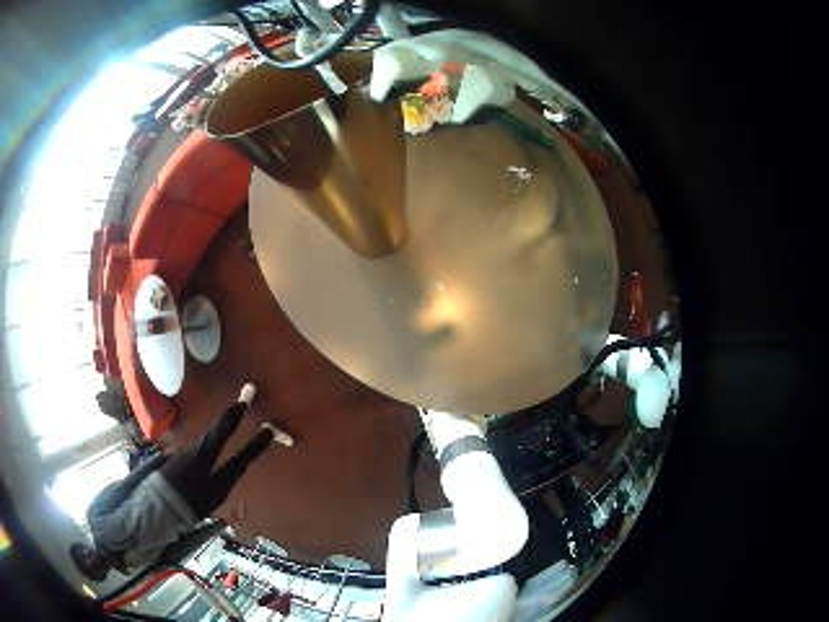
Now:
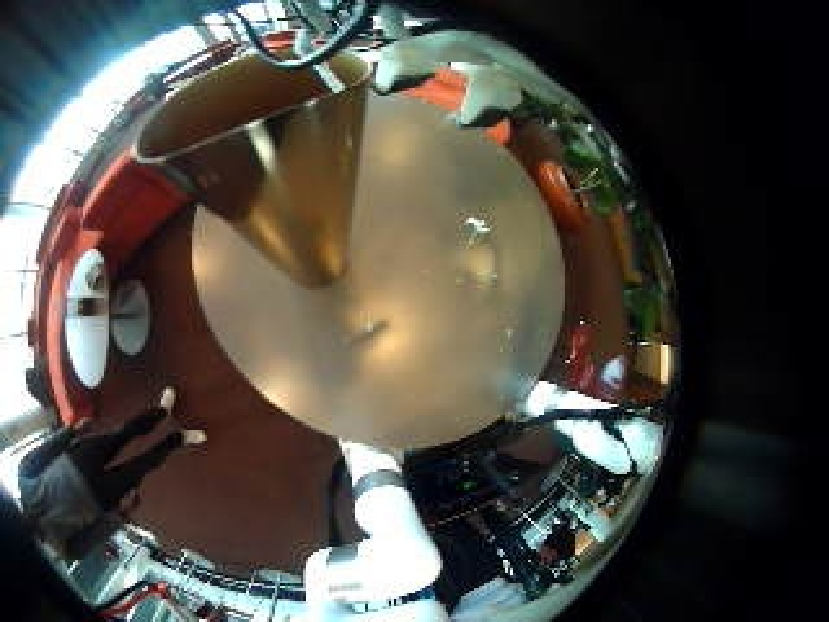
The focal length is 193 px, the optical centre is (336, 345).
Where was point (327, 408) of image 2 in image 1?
[407, 377]
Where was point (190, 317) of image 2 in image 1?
[259, 321]
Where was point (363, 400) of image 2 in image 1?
[443, 366]
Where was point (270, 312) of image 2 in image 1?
[341, 292]
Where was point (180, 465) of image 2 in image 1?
[262, 457]
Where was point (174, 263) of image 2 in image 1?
[234, 275]
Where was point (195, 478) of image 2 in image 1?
[276, 468]
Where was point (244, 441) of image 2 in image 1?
[323, 429]
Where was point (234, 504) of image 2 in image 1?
[313, 490]
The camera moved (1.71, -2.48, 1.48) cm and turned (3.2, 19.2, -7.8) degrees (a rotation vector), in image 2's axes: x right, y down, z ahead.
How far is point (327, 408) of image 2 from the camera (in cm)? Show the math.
Match in image 1: (407, 377)
Lens distortion: small
Without the rotation = (407, 377) rotated by (-3.2, -19.2, 7.8) degrees = (335, 391)
Shift in y = 391 - 408 = -17 px
Pixels from centre = 391 - 345 = 46 px
Depth = (focal length * move down - pixels from centre * move ahead) / shift = (193 * (-2.48) - 46 * 1.48) / (-17) = (-478.64 - 68.08) / (-17) = -546.72 / (-17) = 32.2 cm
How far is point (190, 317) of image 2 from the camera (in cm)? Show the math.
Match in image 1: (259, 321)
Lens distortion: too large to triangulate
Depth: about 110.9 cm
